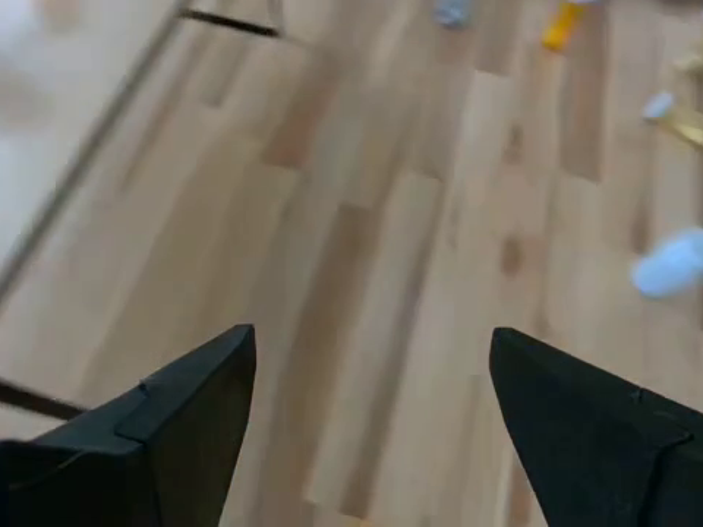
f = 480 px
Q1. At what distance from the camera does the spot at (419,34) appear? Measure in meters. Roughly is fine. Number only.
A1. 0.50

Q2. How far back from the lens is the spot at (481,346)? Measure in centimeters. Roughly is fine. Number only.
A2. 37

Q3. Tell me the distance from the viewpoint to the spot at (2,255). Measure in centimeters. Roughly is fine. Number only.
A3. 37

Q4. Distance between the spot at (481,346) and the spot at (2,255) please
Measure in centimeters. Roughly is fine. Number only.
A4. 39

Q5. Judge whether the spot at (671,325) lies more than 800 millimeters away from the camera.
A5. no

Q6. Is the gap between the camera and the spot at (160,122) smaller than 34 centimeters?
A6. no

